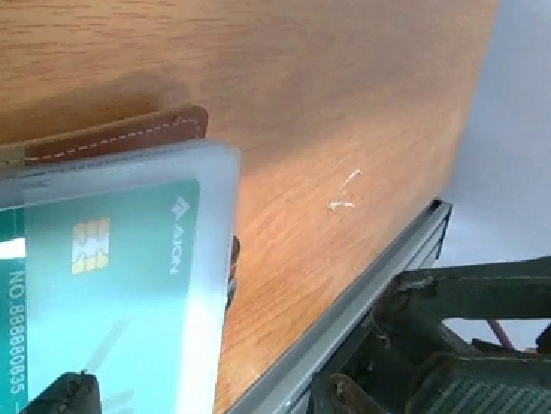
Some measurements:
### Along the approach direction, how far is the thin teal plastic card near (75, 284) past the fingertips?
0.9 inches ahead.

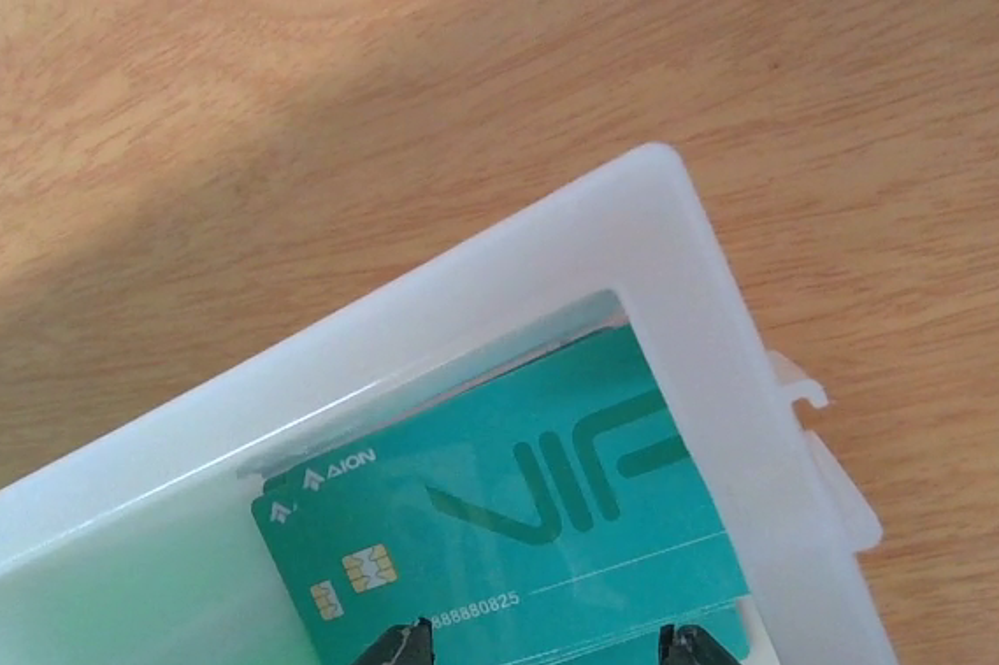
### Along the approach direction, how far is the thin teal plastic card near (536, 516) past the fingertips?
1.6 inches ahead.

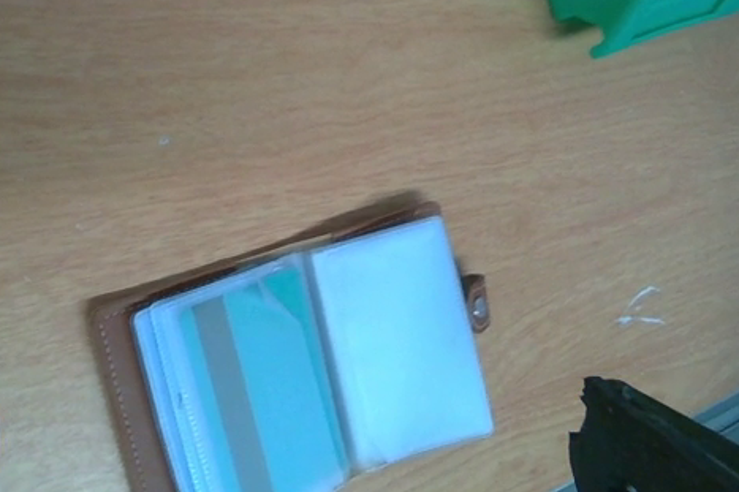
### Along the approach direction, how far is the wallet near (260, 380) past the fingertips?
4.2 inches ahead.

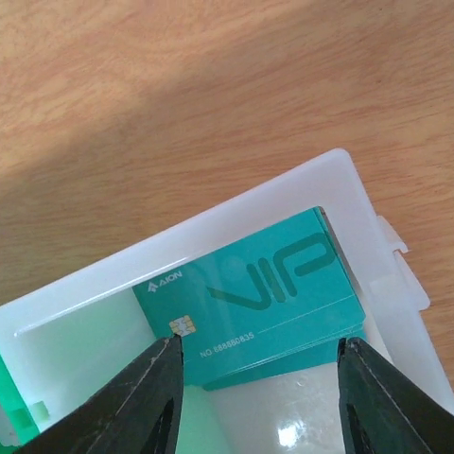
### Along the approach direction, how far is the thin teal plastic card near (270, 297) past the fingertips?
2.1 inches ahead.

